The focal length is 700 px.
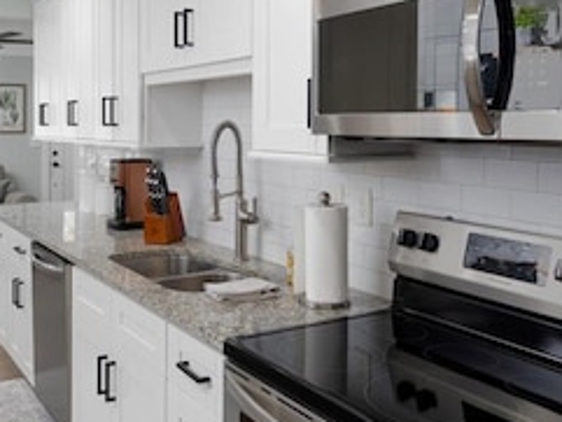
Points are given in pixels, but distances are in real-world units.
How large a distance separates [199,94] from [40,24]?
73.1 inches

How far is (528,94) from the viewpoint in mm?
1315

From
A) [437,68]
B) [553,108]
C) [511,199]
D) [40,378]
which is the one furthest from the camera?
[40,378]

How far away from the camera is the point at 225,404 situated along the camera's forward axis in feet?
5.91

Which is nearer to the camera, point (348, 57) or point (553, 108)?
point (553, 108)

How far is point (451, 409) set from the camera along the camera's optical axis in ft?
4.84

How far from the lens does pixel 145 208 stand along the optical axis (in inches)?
133

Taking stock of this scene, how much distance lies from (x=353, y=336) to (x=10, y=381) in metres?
2.77

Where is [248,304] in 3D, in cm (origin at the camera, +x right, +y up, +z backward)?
(-11, -28, -219)

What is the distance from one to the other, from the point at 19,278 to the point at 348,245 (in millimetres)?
2085

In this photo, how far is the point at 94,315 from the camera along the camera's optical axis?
2628 mm

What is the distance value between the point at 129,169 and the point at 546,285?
2331 mm

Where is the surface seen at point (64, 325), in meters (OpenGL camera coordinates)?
(-0.92, -0.47, -2.94)

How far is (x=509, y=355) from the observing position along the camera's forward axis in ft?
5.79

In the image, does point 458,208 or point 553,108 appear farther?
point 458,208

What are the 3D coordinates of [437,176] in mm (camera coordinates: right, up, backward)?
(440, 110, -2049)

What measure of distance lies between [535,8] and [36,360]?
288cm

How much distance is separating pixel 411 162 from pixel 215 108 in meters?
1.19

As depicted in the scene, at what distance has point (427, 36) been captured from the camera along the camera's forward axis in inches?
60.1

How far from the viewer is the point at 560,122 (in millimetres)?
1259

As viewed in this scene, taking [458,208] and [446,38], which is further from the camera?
[458,208]

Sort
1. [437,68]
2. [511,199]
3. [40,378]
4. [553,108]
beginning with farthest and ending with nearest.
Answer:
1. [40,378]
2. [511,199]
3. [437,68]
4. [553,108]

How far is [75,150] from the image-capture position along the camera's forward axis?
211 inches
